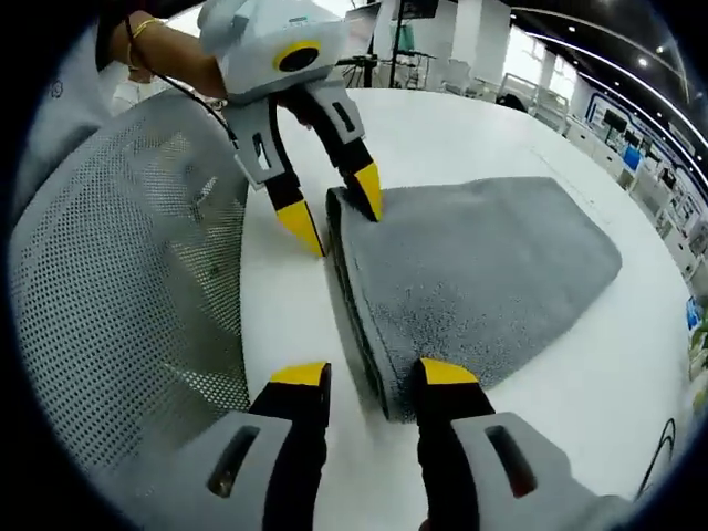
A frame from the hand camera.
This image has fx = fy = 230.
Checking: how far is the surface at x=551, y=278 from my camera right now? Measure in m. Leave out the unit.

0.161

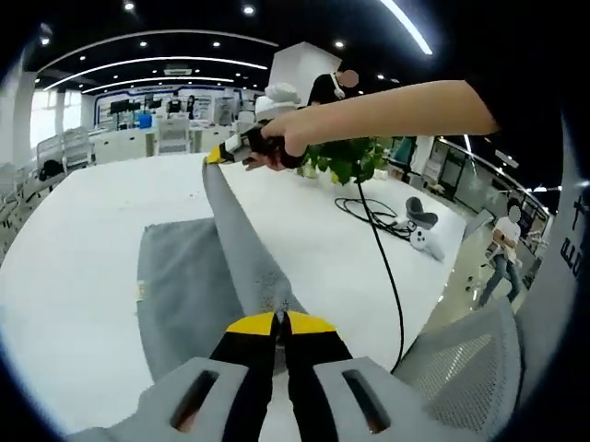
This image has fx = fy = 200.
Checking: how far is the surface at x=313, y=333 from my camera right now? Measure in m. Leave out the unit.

0.080

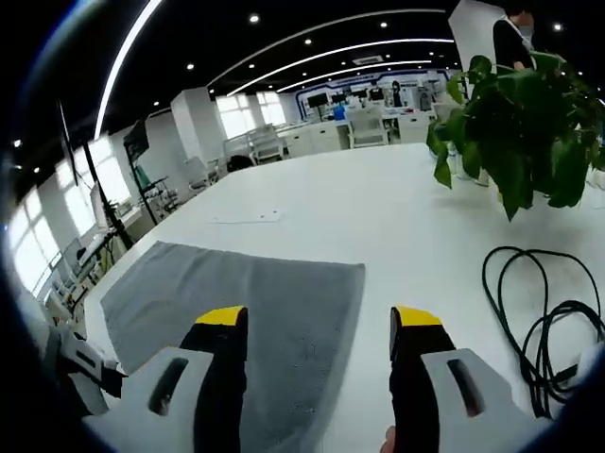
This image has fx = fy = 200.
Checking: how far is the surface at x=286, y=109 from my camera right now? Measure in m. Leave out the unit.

5.964

